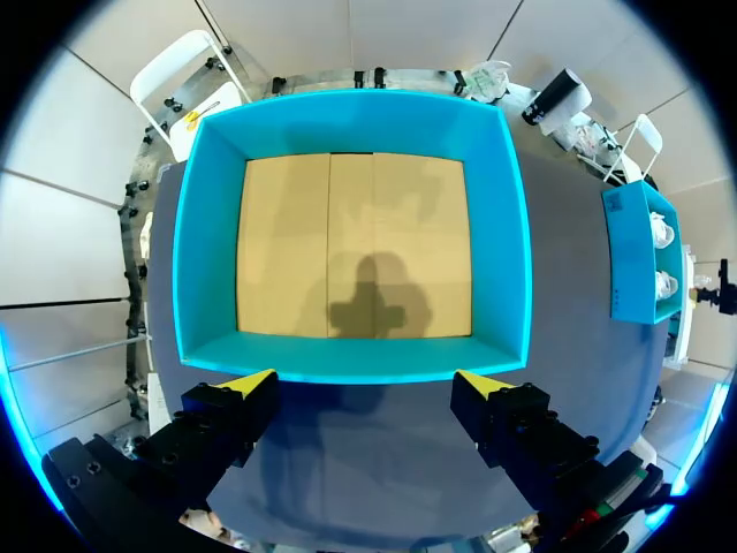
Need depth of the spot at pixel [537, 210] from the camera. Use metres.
About 0.35 metres.
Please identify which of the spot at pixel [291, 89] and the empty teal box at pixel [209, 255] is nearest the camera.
The empty teal box at pixel [209, 255].
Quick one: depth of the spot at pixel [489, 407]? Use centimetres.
About 7 centimetres.
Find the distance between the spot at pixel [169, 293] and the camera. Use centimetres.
About 34 centimetres.
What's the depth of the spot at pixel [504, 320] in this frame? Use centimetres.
About 25 centimetres.
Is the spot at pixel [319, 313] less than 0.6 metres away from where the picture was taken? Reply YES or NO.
YES.
